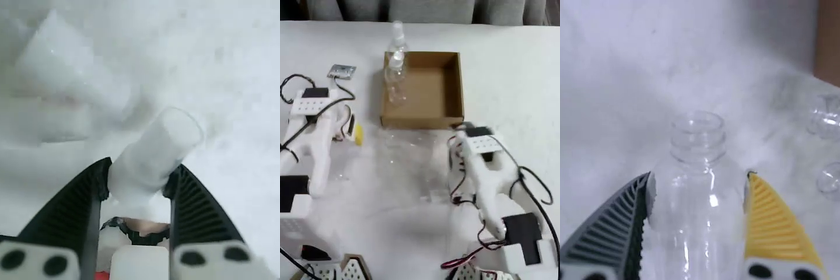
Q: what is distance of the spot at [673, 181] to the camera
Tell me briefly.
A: 5.6 inches or so.
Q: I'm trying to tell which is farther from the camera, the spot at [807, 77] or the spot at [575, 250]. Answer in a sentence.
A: The spot at [807, 77] is the farther one.
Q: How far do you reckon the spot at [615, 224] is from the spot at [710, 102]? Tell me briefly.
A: Roughly 3.0 inches in a straight line.
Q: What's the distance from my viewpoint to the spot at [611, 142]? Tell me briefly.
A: Looks like 5.6 inches.
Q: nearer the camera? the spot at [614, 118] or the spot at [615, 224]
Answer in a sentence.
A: It looks like the spot at [615, 224] is nearer.
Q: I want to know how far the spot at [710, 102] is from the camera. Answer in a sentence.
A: Its depth is about 5.4 inches.
